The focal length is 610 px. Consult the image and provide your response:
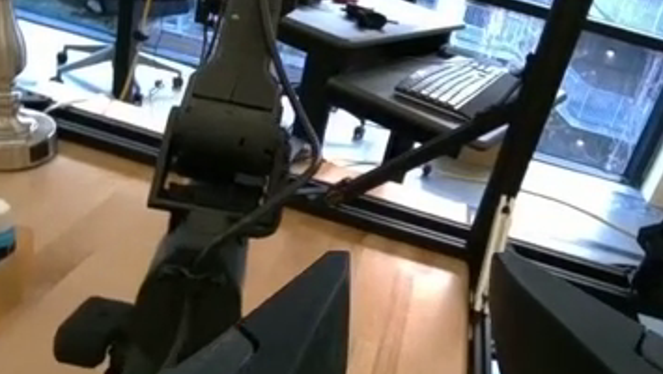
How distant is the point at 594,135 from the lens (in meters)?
3.601

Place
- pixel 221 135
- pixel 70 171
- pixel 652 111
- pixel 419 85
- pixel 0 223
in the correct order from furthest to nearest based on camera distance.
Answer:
pixel 652 111, pixel 419 85, pixel 70 171, pixel 0 223, pixel 221 135

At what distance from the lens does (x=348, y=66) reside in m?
1.249

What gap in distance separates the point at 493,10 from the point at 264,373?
3664mm

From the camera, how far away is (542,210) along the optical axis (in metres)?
3.090

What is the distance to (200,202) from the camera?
384 millimetres

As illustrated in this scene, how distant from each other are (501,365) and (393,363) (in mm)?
551

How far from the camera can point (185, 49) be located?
3592 mm

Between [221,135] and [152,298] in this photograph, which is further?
[221,135]

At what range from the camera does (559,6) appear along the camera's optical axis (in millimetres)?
673

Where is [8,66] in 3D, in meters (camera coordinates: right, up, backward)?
(-0.402, 0.151, -0.768)

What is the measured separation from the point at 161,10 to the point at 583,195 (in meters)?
2.447

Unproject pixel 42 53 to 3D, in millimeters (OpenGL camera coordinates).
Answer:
(-1610, 747, -3426)

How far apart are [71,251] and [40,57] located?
3.106m

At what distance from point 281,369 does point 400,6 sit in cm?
163.4

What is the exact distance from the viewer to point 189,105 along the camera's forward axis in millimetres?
395

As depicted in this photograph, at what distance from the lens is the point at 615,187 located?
11.743ft

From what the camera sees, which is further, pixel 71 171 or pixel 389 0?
pixel 389 0

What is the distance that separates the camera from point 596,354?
0.067 metres

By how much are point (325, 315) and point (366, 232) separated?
0.771 m

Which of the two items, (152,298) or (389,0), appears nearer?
(152,298)

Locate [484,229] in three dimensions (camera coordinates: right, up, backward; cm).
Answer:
(20.5, -5.6, -80.0)

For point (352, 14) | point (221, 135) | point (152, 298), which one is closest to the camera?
point (152, 298)
